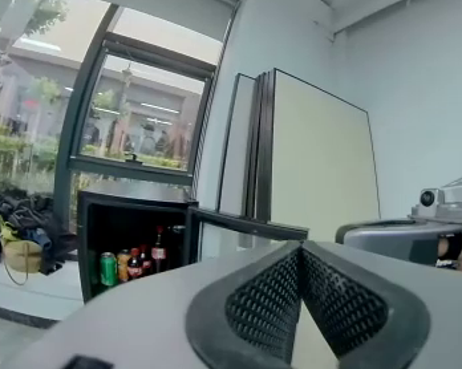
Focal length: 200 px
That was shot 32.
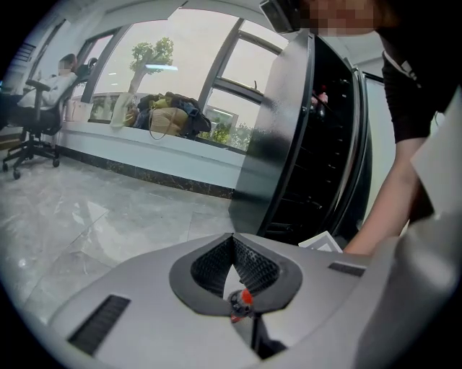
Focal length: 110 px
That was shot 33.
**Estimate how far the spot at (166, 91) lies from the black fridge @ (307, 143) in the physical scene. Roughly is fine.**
About 1304 mm apart.

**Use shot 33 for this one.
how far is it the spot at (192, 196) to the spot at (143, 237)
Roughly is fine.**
Somewhere around 467 mm.

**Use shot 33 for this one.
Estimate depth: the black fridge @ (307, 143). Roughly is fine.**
Roughly 396 mm.

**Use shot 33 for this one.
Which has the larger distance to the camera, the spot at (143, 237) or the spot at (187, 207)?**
The spot at (187, 207) is further.

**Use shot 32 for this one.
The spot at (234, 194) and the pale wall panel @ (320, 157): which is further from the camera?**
Probably the spot at (234, 194).

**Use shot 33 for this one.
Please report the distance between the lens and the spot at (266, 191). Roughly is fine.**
Around 340 mm.

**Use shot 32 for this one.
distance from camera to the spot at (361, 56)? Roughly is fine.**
About 1224 mm from the camera.

